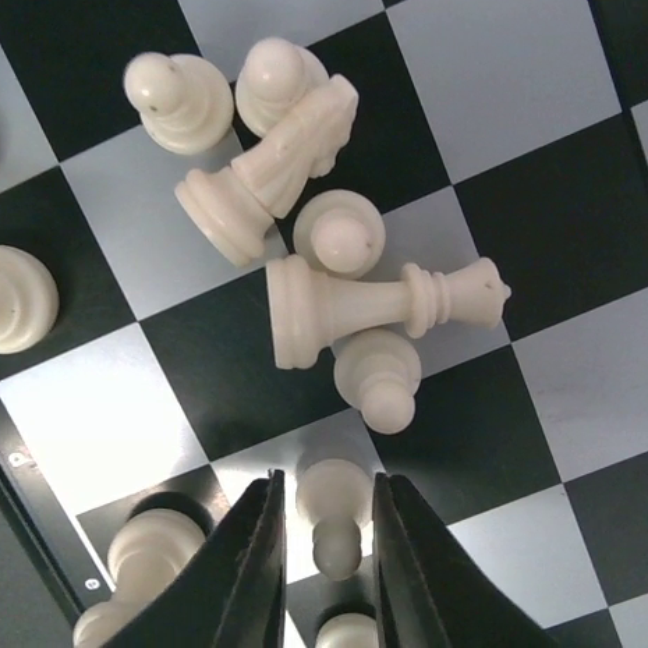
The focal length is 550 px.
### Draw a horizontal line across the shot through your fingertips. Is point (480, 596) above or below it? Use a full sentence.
Point (480, 596) appears below the fingertips in the shot.

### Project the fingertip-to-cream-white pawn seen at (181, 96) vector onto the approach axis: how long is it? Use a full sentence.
The forward distance from the fingertips along the gripper's pointing direction to the cream-white pawn seen at (181, 96) is 1.1 centimeters.

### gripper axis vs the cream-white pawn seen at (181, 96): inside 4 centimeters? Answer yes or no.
no

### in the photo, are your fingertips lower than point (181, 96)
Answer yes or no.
Yes.

